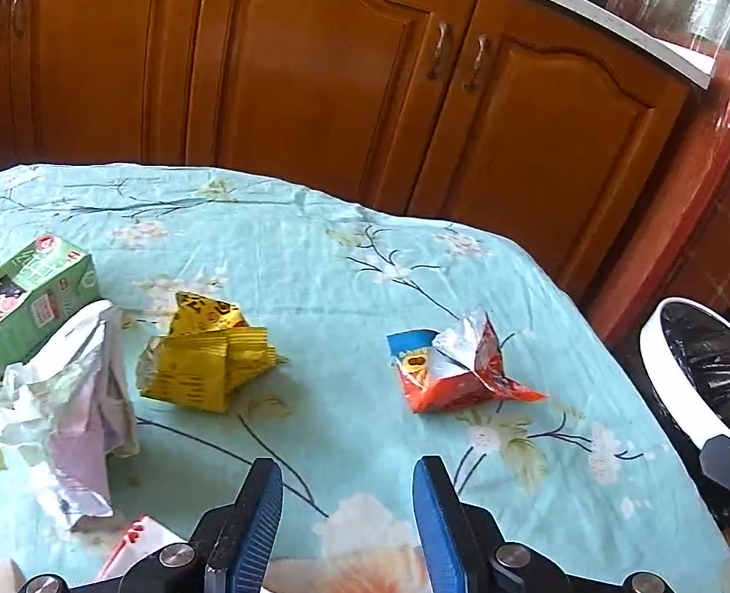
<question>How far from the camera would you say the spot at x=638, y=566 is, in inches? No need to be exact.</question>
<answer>7 inches.</answer>
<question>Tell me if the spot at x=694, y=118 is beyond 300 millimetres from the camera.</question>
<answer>Yes.</answer>
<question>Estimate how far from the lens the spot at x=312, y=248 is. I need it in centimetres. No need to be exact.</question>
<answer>34 centimetres.</answer>
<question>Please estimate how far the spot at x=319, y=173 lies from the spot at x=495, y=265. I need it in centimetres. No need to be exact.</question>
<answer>56 centimetres.</answer>
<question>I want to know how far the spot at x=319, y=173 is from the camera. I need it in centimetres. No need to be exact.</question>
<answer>87 centimetres.</answer>
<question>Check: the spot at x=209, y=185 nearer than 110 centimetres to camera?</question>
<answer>Yes.</answer>
